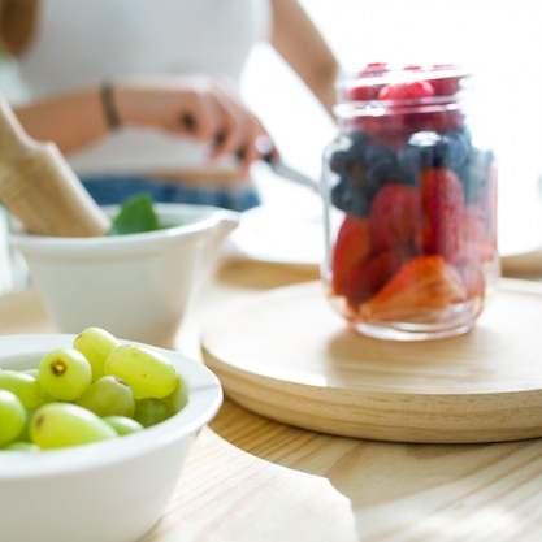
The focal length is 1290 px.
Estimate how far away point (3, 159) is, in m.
0.69
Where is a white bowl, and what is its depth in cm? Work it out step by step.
Pixel: (128, 272)
Endpoints: (39, 293), (237, 225)
Span in the image = √((237 − 39)² + (293 − 225)²) = 209 px
Actual span ≈ 11.1 cm
Depth = focal length × actual span ÷ span in the image = 1290 × 11.1 ÷ 209 = 68.5 cm
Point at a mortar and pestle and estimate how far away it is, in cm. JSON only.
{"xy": [68, 211], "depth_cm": 70.2}
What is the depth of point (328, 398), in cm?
58.8
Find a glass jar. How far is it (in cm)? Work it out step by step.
Pixel: (410, 204)
Endpoints: (404, 69), (412, 339)
Span in the image = √((412 − 404)² + (339 − 69)²) = 270 px
Actual span ≈ 13.8 cm
Depth = focal length × actual span ÷ span in the image = 1290 × 13.8 ÷ 270 = 65.9 cm
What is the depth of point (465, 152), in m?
0.65
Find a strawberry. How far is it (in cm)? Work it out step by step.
Pixel: (417, 290)
Endpoints: (359, 311), (459, 274)
Span in the image = √((459 − 359)² + (311 − 274)²) = 107 px
Actual span ≈ 5.4 cm
Depth = focal length × actual span ÷ span in the image = 1290 × 5.4 ÷ 107 = 65.1 cm
